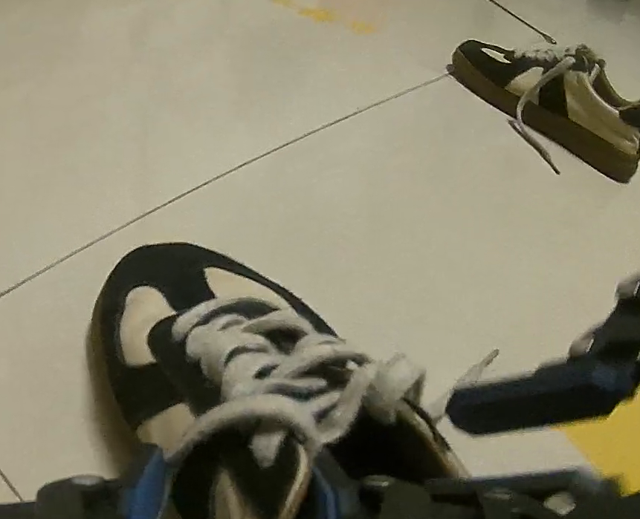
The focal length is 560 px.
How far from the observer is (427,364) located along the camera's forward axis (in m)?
0.295

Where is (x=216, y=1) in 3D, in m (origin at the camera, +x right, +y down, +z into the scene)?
(-0.122, -0.341, 0.662)

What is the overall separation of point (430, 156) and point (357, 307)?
0.206m

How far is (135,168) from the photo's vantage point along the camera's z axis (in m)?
0.362

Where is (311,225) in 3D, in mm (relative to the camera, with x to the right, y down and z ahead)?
(-6, -22, 357)

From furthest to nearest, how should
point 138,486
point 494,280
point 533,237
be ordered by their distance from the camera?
point 533,237, point 494,280, point 138,486

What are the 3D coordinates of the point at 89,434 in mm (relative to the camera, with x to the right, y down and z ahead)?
(-99, 75, 217)

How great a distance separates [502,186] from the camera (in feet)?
1.521

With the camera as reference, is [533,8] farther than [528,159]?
Yes

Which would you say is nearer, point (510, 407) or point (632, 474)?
point (510, 407)

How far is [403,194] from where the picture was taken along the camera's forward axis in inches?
16.16

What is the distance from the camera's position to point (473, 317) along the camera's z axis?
33.3 centimetres

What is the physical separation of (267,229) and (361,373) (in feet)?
0.654

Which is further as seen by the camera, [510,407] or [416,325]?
[416,325]

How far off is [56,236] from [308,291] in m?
0.150

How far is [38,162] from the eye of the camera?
1.134 feet

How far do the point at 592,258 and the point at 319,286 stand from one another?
251 millimetres

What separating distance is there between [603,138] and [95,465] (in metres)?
0.562

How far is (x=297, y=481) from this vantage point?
0.130 metres

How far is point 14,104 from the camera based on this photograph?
1.302 ft

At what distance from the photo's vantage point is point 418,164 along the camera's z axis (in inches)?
17.73

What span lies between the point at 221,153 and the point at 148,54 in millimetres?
190

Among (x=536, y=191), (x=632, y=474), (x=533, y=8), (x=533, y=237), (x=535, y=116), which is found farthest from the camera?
(x=533, y=8)
